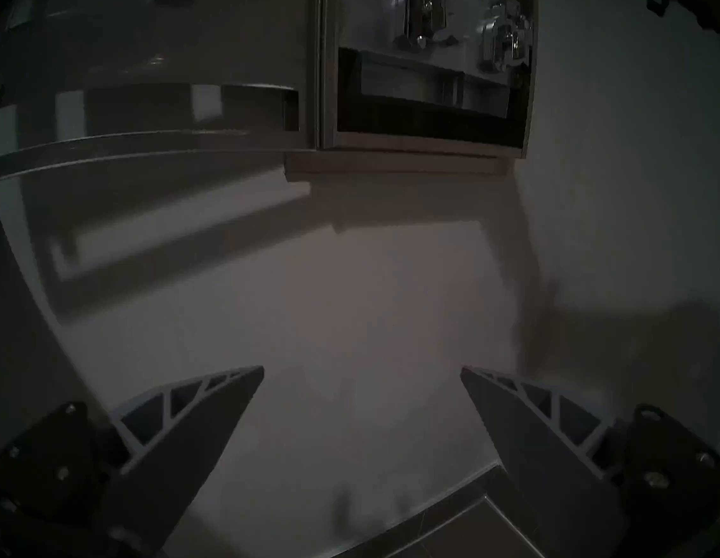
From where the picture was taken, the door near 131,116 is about 24 centimeters away.
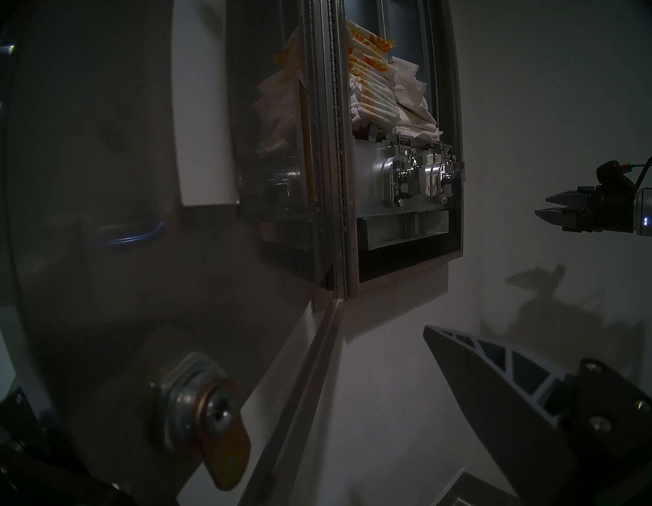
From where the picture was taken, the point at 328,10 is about 27 centimeters away.
